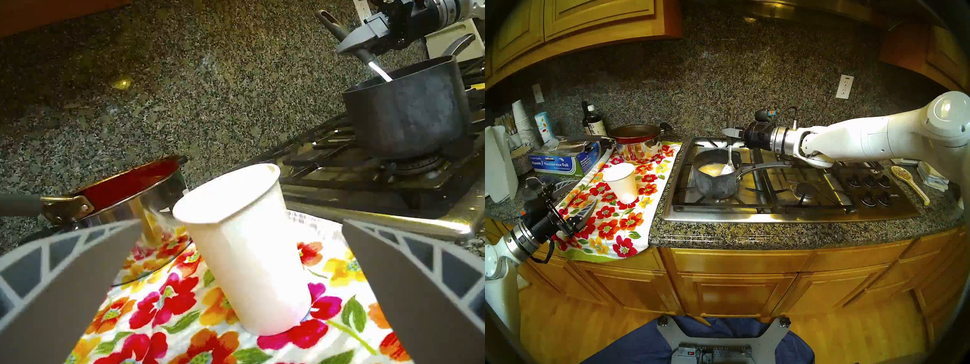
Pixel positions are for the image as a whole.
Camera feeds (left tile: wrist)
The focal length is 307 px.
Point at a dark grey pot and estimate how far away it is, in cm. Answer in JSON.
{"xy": [406, 111], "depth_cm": 33.0}
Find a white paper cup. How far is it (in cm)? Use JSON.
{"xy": [244, 247], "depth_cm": 19.0}
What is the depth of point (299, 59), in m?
0.874
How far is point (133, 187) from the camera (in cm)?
36.6
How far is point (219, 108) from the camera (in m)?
0.750
